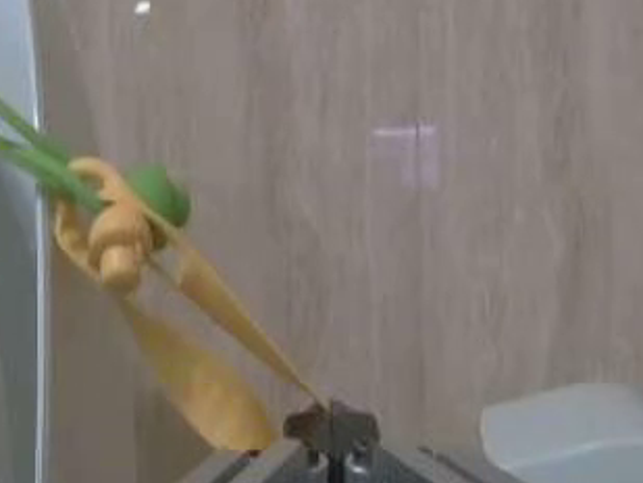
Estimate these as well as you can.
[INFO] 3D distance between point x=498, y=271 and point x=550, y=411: 10 cm
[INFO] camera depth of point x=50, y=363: 19 cm
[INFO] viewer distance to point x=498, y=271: 53 cm
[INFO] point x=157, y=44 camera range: 55 cm
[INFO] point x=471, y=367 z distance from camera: 53 cm
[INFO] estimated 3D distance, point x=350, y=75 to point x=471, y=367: 20 cm
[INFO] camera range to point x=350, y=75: 54 cm
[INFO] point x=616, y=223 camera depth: 52 cm
